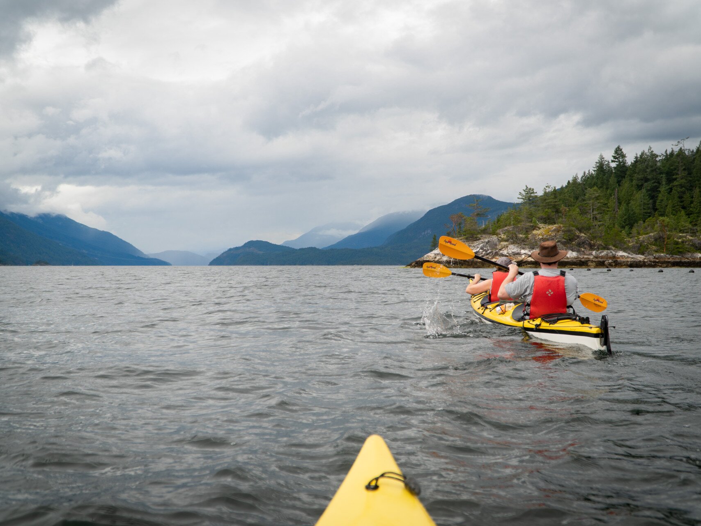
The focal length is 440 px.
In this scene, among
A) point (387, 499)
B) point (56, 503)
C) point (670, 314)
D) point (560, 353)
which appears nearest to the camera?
point (387, 499)

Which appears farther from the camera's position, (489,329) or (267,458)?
(489,329)

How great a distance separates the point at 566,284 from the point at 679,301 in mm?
15445

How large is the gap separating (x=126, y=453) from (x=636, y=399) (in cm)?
668

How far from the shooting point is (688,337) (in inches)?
452

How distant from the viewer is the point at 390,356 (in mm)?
9613

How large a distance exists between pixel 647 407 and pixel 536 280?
4.77 m

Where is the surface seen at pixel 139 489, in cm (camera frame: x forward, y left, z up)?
(391, 189, -203)

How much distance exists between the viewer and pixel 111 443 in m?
4.94

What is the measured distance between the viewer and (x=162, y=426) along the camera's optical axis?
5464 mm

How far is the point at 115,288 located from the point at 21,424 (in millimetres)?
33602

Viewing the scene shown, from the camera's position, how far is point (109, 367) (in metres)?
8.62

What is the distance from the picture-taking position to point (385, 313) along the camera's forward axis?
58.5ft

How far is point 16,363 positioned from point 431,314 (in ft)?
40.0

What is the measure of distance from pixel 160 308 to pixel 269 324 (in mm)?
7906

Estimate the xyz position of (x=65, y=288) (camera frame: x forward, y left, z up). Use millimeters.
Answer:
(35883, 23489, -2115)

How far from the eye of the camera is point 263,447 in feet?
15.8

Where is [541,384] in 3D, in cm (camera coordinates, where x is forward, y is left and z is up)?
(717, -312, -198)

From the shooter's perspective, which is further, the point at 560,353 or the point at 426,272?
the point at 426,272

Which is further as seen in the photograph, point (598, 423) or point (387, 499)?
point (598, 423)

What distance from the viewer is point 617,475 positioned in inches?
160

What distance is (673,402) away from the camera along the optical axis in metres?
6.13

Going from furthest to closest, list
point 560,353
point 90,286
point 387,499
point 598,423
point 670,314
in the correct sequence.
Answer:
1. point 90,286
2. point 670,314
3. point 560,353
4. point 598,423
5. point 387,499
